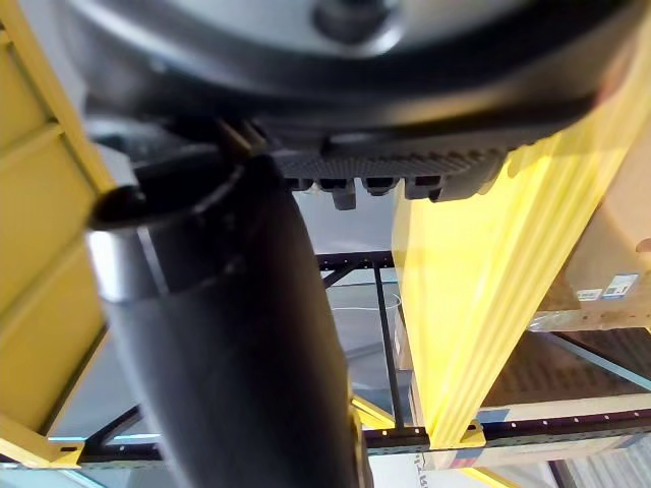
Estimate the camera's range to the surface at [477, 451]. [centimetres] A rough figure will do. 55 centimetres
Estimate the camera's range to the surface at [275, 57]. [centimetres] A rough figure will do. 5 centimetres
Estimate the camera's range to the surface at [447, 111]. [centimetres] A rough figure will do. 6 centimetres
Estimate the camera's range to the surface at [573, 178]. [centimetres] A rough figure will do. 14 centimetres
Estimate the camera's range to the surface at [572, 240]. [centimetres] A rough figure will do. 17 centimetres
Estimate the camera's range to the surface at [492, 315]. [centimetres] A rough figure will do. 23 centimetres
